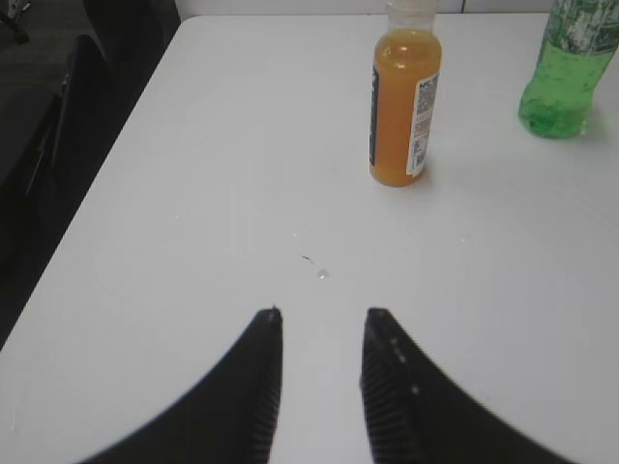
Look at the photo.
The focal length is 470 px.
**Question:** Viewing this image upside down (turned, not mirrored), which side of the green bottle @ (581,38) is the orange juice bottle @ (407,53) on, left or right?
**Answer:** right

**Question:** Should someone who says the green bottle @ (581,38) appears right of the gripper in the wrist camera view be corrected?
**Answer:** no

**Question:** Is a small leftward camera yaw a good way to centre the orange juice bottle @ (407,53)?
**Answer:** no

